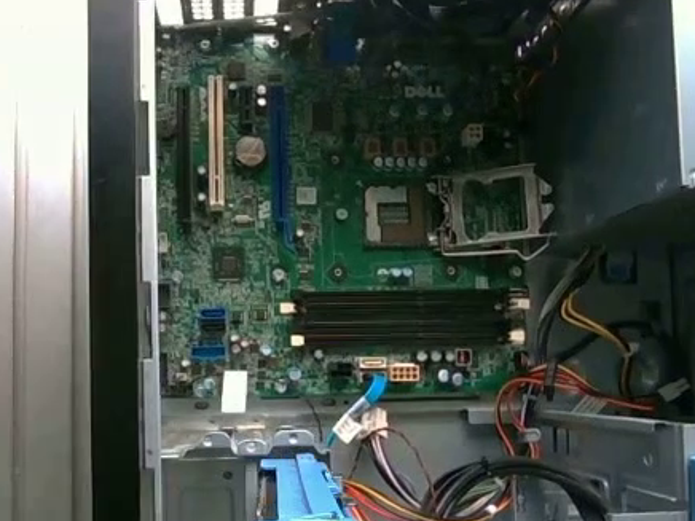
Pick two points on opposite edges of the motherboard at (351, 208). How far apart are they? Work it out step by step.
Physical size: about 22.9 cm
Edge pixels: (351, 43), (351, 392)
Size in pixels = 392 - 43 = 349 px
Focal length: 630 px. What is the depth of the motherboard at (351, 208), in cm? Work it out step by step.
Depth = focal length * physical size / size in pixels = 630 * 22.9 / 349 = 41.3 cm
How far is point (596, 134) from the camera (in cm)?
34.3
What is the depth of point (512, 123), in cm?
41.9
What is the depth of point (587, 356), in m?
0.424
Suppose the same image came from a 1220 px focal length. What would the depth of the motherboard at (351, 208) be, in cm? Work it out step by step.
Depth = focal length * physical size / size in pixels = 1220 * 22.9 / 349 = 80.1 cm
